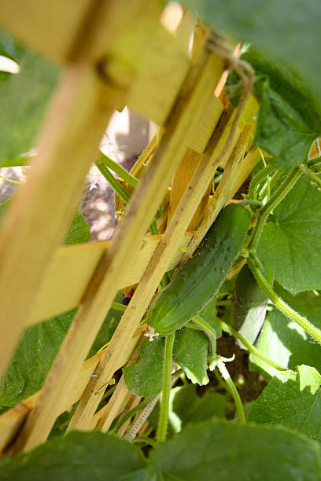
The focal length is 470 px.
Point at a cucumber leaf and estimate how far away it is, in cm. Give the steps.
Position in the image: (154, 358)
Edge pixels: (125, 382), (208, 344)
Size in pixels = sqrt((208 - 125)**2 + (382 - 344)**2) = 91 px
True size ~ 11.0 cm
Depth = focal length * true size / size in pixels = 470 * 11.0 / 91 = 56.8 cm
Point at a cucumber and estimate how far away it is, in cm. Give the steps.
Position in the image: (201, 273)
Edge pixels: (157, 332), (245, 210)
Size in pixels = sqrt((245 - 157)**2 + (332 - 210)**2) = 150 px
True size ~ 15.9 cm
Depth = focal length * true size / size in pixels = 470 * 15.9 / 150 = 49.8 cm
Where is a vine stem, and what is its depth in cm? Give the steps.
Position in the image: (165, 388)
Edge pixels: (161, 442), (170, 334)
Size in pixels = sqrt((170 - 161)**2 + (442 - 334)**2) = 108 px
True size ~ 10.7 cm
Depth = focal length * true size / size in pixels = 470 * 10.7 / 108 = 46.6 cm
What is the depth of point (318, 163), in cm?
47.4
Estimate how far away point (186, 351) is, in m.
0.59
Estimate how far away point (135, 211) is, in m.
0.32
